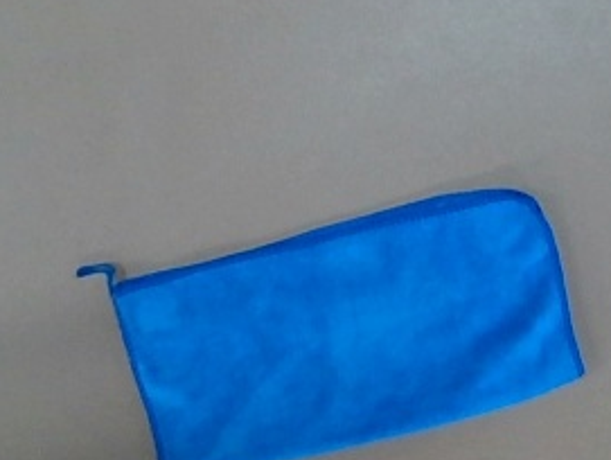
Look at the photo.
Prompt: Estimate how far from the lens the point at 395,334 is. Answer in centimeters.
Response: Roughly 59.0 centimeters from the viewpoint.

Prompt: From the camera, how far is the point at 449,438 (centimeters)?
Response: The depth is 60.0 centimeters.

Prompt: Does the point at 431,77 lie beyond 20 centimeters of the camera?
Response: yes

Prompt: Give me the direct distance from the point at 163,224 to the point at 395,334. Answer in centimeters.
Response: About 17.3 centimeters.

